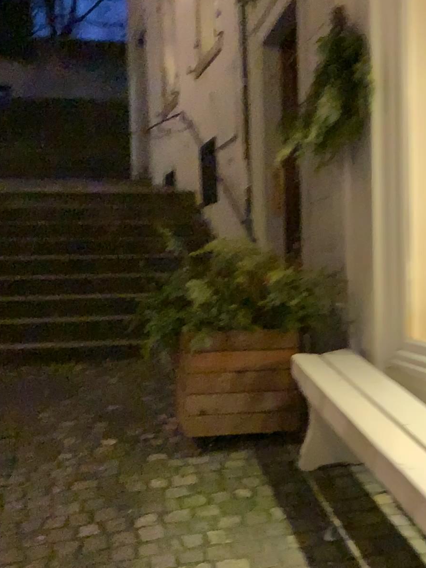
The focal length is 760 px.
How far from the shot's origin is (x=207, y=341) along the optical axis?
3.35 m

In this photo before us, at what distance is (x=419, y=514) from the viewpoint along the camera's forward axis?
1888 mm

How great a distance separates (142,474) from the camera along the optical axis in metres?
3.17

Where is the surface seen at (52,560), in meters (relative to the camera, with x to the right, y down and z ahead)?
(-0.52, 0.91, 2.49)

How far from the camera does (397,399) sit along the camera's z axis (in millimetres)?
2506

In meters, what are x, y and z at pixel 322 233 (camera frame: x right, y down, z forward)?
(0.52, -0.24, 3.62)

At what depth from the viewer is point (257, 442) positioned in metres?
3.44

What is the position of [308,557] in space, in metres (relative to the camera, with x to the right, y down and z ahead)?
(0.30, 0.87, 2.39)

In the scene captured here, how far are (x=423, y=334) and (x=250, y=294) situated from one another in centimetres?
81

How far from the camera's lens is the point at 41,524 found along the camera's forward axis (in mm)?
2755

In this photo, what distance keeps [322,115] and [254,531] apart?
1652mm

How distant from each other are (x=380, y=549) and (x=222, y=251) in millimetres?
1584

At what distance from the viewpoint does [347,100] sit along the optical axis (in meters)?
3.19

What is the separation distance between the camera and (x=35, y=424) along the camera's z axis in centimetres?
388

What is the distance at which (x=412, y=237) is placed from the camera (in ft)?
9.79
